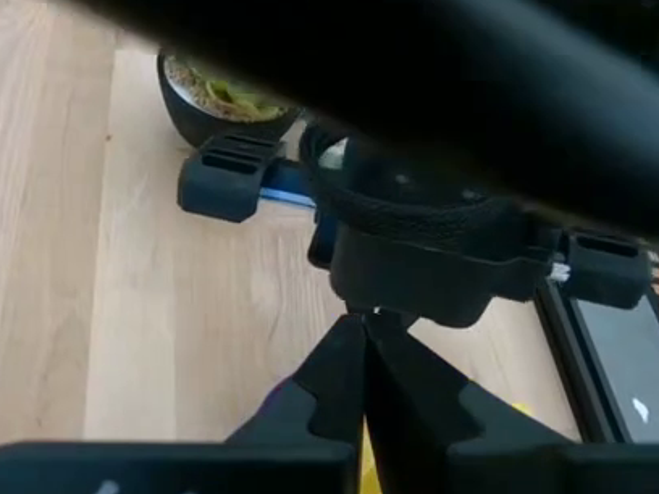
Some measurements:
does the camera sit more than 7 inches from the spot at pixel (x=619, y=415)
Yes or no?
Yes

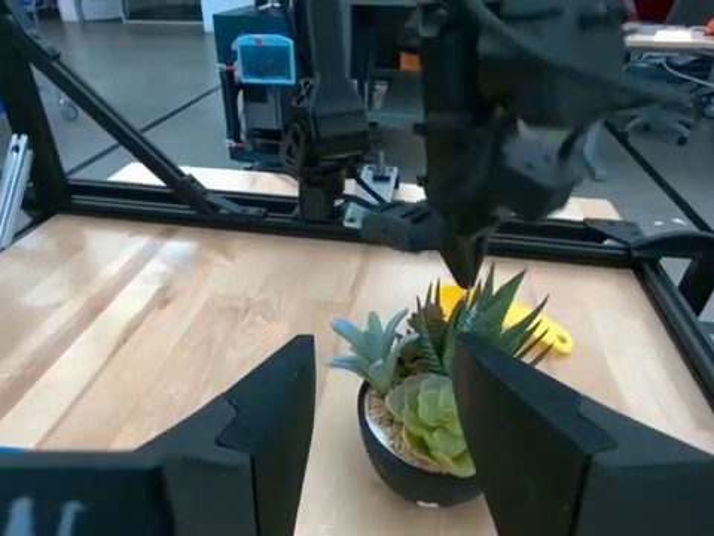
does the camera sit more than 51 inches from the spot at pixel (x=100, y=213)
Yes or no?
No

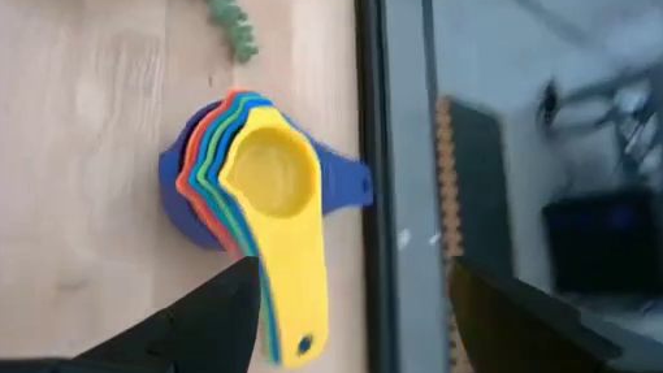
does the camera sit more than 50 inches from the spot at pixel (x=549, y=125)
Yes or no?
Yes

